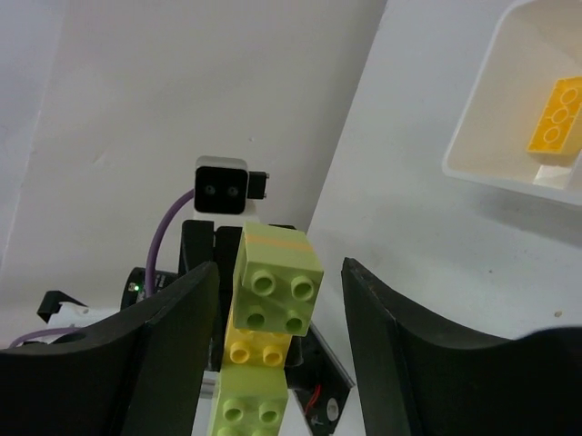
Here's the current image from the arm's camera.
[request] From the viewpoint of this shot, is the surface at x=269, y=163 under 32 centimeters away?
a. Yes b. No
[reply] b
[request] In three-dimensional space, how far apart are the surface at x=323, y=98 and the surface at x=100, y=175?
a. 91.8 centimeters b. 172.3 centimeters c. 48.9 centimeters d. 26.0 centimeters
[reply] c
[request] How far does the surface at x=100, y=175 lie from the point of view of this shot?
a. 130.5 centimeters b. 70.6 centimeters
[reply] b
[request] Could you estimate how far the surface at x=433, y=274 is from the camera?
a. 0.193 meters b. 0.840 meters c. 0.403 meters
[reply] c
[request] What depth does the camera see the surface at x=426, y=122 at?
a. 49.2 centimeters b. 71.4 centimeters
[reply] a
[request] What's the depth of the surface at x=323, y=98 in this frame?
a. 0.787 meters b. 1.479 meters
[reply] a
